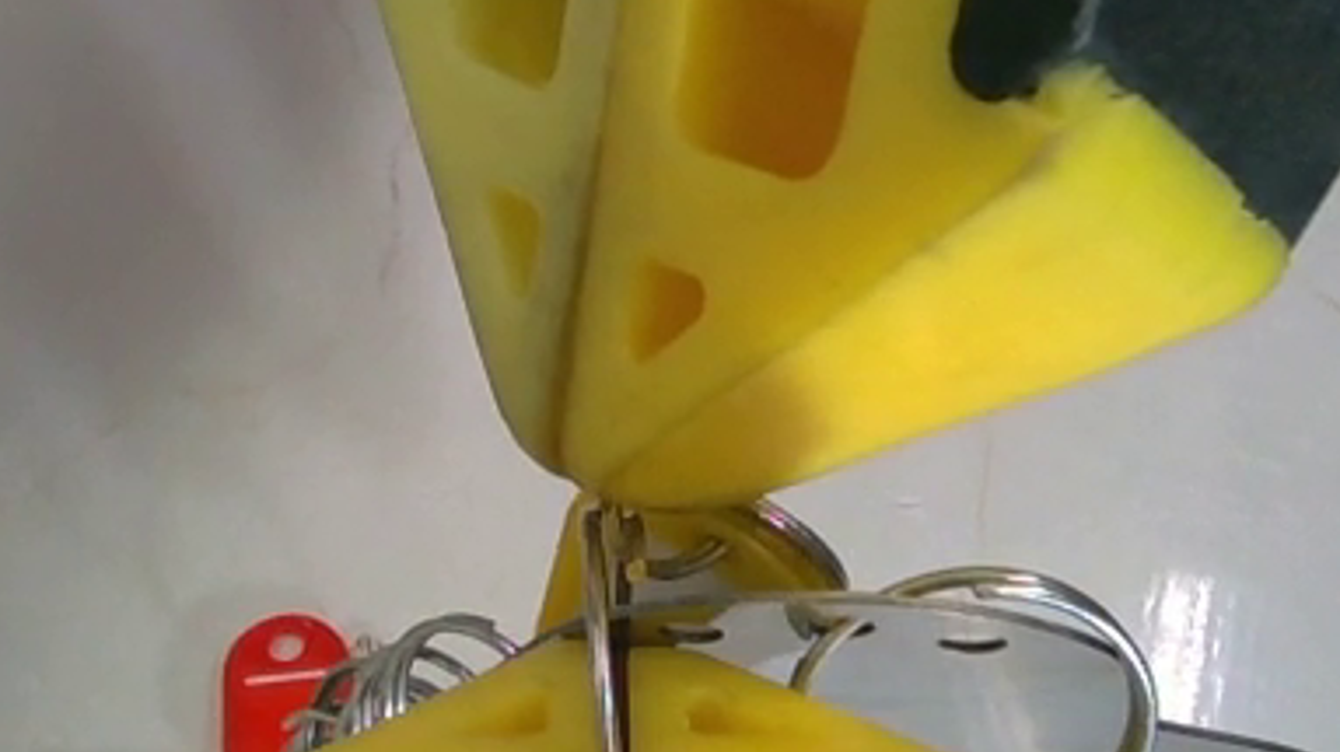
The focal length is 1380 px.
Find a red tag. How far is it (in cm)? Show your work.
Position in the image: (278, 659)
Edges: (225, 746), (313, 616)
Size in pixels = sqrt((313 - 225)^2 + (746 - 616)^2) = 157 px
Actual size ≈ 2.5 cm
Depth = focal length * actual size / size in pixels = 1380 * 2.5 / 157 = 22.0 cm
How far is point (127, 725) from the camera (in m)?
0.238
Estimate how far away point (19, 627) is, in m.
0.246
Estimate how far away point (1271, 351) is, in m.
0.298
